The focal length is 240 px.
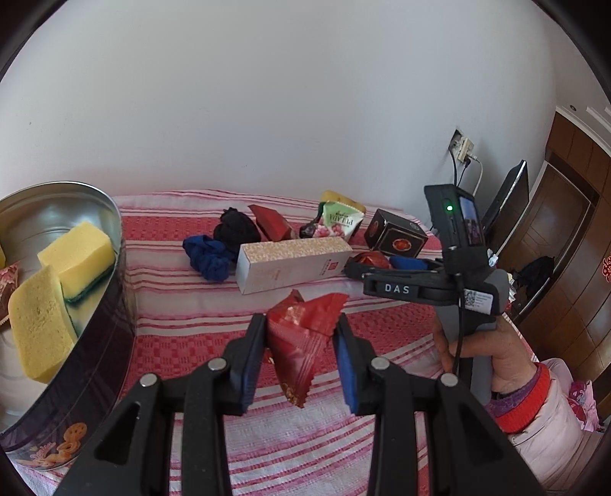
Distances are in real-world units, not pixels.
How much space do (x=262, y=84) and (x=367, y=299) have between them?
318 millimetres

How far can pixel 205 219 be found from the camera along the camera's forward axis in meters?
0.28

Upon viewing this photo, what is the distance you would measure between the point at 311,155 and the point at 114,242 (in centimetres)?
33.1

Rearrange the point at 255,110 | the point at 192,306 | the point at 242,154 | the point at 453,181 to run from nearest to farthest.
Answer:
the point at 192,306 < the point at 255,110 < the point at 242,154 < the point at 453,181

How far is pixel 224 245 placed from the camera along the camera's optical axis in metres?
0.20

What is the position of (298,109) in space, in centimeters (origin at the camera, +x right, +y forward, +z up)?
(-0.1, 30.7, 23.3)

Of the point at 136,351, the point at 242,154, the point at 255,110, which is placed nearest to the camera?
the point at 136,351

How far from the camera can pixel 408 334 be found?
0.23 metres

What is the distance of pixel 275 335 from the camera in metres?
0.11

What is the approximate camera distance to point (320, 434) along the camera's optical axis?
129 mm

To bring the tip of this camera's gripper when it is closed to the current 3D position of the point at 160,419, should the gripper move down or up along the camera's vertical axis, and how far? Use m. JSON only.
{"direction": "down", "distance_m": 0.018}

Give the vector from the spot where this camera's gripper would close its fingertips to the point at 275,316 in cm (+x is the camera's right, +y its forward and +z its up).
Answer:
(-1.1, -2.0, 0.8)

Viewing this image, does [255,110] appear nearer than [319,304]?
No

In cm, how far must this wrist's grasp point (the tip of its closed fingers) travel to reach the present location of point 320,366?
7.0

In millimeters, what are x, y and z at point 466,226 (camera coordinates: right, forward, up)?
(123, 138, 25)

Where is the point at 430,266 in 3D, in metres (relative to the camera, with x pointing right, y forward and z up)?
(0.163, 0.256, -0.008)

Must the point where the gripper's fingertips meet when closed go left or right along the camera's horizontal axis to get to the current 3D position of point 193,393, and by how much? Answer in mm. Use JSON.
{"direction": "left", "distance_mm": 34}

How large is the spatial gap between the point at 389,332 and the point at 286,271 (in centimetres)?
12.7

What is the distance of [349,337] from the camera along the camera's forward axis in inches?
3.79

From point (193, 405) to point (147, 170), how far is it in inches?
12.74

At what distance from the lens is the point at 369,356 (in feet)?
0.28

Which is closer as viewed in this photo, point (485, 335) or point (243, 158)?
point (485, 335)

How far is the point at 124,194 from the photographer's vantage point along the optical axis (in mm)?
264

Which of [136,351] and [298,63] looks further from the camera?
[298,63]

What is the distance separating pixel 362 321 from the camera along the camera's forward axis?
0.749ft

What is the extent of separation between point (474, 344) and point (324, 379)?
0.13m

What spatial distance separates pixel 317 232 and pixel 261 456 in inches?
8.91
